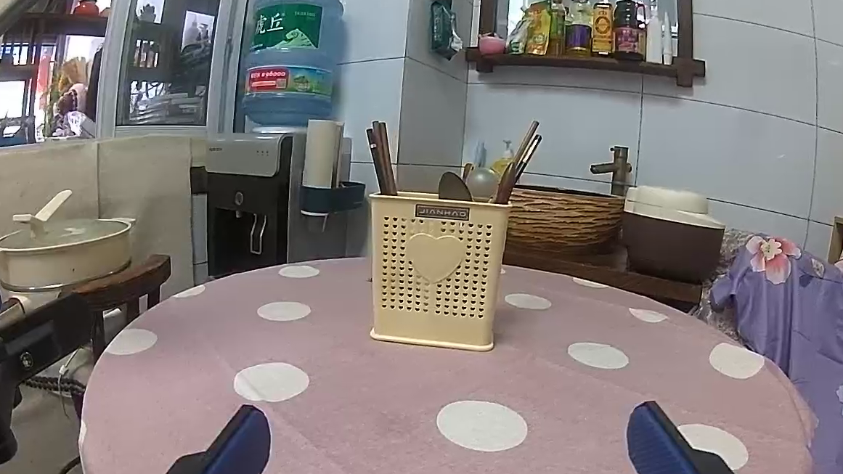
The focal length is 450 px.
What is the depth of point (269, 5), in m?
0.962
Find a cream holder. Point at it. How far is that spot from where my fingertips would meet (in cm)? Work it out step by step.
Where the fingertips would meet: pixel (451, 403), depth ≈ 12.9 cm
Cream holder: pixel (439, 275), depth ≈ 45.8 cm
Ahead = object depth − fingertip depth = 45.8 − 12.9 = 32.9 cm
Right of the fingertips ≈ -0.9 cm
Down from the fingertips ≈ -4.2 cm
Distance = √(ahead² + right² + down²) = √(32.9² + (-0.9)² + (-4.2)²) = 33.2 cm
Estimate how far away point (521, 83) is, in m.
1.379
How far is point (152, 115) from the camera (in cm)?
102.1
